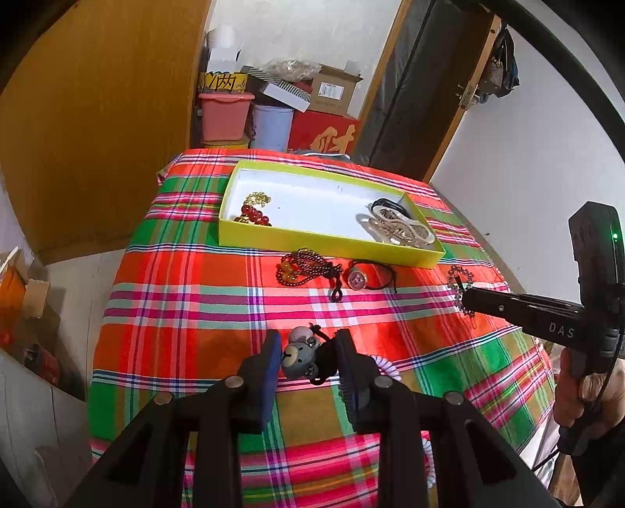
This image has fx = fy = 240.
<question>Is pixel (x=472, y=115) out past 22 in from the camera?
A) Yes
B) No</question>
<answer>A</answer>
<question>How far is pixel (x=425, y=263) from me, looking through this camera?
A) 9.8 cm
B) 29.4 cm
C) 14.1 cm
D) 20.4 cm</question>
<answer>B</answer>
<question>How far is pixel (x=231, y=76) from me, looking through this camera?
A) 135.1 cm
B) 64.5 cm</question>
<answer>B</answer>
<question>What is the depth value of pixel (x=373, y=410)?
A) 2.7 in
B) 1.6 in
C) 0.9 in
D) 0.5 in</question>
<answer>A</answer>
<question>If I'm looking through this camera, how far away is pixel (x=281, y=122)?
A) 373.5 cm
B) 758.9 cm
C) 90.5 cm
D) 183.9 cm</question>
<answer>C</answer>
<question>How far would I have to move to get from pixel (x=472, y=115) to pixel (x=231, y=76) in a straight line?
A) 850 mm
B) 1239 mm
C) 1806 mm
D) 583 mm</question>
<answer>C</answer>
